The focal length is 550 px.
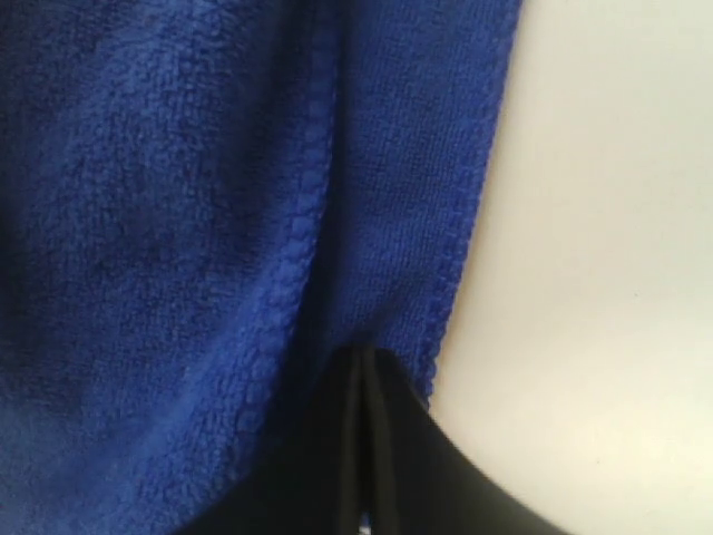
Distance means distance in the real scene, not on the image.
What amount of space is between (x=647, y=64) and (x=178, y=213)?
0.107 m

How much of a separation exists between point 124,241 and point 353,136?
0.052 m

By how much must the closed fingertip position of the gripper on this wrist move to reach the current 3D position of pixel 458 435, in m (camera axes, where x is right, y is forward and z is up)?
(0.024, 0.017, -0.016)

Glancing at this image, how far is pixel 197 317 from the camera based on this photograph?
0.387 feet

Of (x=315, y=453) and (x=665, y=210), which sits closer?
(x=315, y=453)

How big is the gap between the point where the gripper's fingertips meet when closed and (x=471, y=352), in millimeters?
31

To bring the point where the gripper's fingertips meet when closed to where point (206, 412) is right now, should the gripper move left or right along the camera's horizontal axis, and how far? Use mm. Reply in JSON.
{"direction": "left", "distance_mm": 31}

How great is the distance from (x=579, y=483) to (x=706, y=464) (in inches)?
1.21

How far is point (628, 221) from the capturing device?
0.427 feet

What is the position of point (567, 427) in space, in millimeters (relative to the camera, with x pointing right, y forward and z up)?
(54, 140, -47)

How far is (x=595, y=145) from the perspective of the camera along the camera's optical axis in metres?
0.127

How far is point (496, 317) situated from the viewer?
13.4 centimetres

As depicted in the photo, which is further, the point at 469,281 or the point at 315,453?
the point at 469,281

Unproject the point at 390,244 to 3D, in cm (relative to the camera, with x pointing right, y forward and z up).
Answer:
(0.8, 11.9, 0.0)

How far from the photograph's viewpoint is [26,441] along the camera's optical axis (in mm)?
119

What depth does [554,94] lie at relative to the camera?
0.411 feet

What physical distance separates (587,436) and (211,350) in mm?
96

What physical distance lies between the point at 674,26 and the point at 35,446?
6.56 inches

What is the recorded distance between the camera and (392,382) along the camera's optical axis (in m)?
0.098

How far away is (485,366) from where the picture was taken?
0.136 meters

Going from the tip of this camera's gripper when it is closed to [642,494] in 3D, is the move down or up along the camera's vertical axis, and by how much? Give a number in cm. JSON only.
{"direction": "down", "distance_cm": 3.2}

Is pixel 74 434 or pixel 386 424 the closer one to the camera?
pixel 386 424

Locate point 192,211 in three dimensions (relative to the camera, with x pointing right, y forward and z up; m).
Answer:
(-0.033, 0.112, 0.006)

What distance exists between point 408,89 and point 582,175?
0.153ft

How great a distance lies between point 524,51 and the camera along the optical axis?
12.3cm
